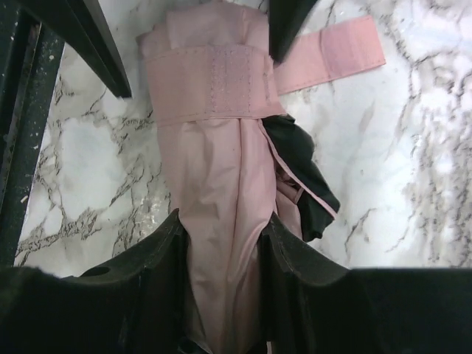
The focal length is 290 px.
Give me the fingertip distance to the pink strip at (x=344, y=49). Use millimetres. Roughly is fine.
~120 mm
